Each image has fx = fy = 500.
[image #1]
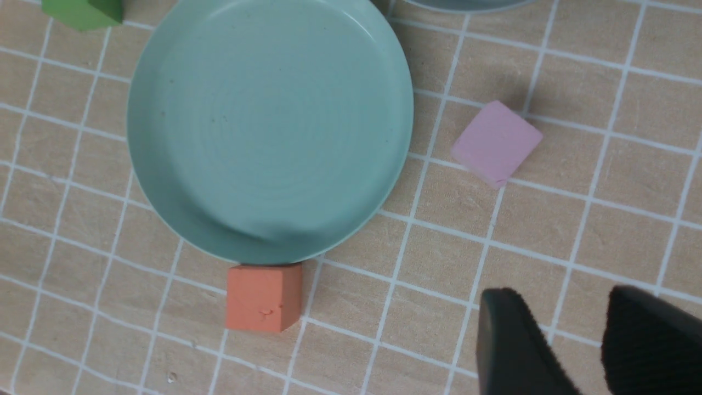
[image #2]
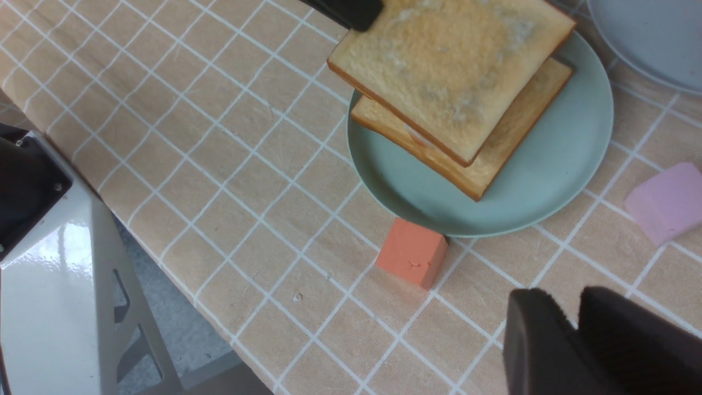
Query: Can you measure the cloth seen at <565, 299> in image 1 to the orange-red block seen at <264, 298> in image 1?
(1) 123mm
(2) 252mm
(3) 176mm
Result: (3)
